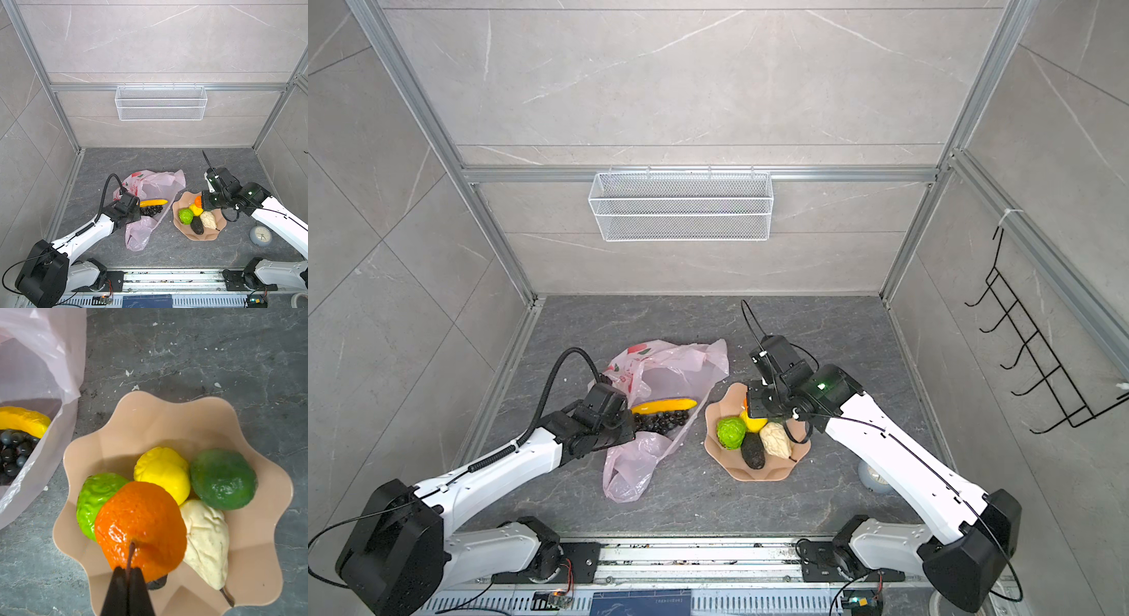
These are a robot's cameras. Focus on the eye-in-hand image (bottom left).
- depth at the peach scalloped plate near (258, 561): 23.7 cm.
- Euclidean distance the dark green fruit near (222, 478) to the yellow fruit near (163, 470): 5.9 cm.
- d(the spot at pixel (248, 577), the spot at pixel (175, 370)): 25.1 cm.
- camera depth of the dark green fruit near (222, 478): 20.9 cm.
- the grey table near (300, 346) depth from viewpoint: 29.1 cm.
